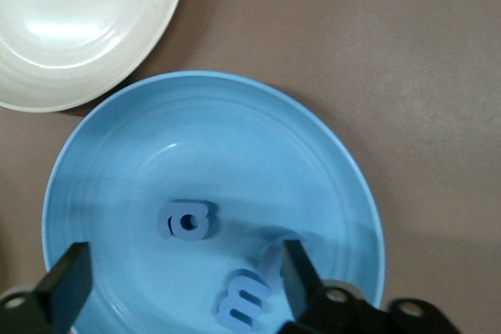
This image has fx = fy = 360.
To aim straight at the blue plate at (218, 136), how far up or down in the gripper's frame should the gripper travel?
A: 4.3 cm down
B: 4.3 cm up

B: 4.3 cm up

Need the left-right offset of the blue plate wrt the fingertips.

1.6 cm to the right

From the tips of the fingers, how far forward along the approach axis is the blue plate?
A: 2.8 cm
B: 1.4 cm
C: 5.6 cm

C: 5.6 cm

